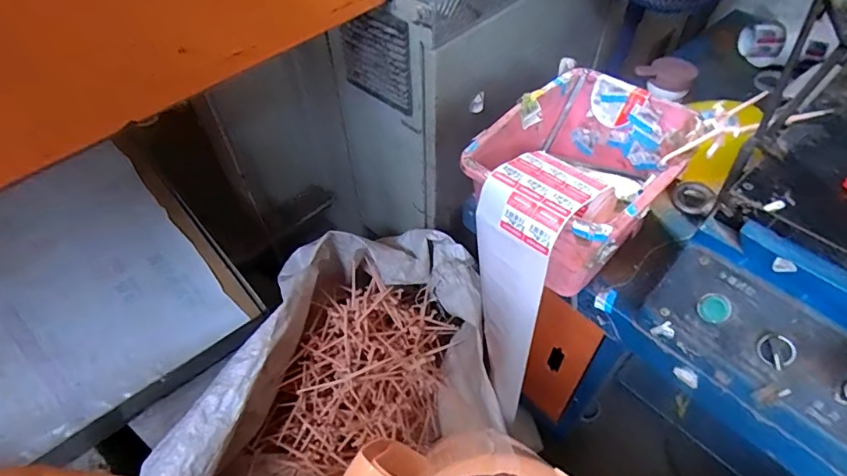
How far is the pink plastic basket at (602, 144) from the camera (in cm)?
53.4
